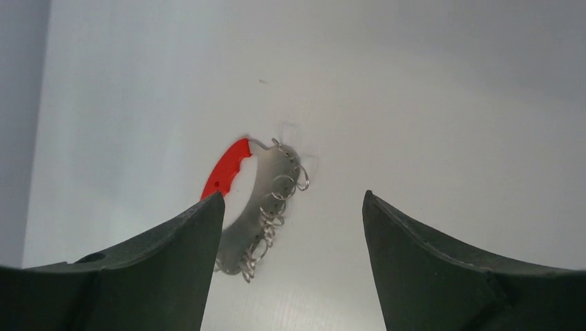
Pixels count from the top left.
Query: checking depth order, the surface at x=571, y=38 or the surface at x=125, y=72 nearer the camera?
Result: The surface at x=571, y=38
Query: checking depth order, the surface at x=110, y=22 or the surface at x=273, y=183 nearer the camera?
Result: The surface at x=273, y=183
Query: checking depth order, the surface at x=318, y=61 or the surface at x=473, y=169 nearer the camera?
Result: The surface at x=473, y=169
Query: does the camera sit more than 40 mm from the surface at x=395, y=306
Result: Yep
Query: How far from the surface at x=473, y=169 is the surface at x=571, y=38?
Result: Roughly 100 mm
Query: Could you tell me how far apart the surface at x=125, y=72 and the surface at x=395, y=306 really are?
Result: Roughly 435 mm
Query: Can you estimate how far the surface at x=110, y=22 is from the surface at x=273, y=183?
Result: Roughly 344 mm
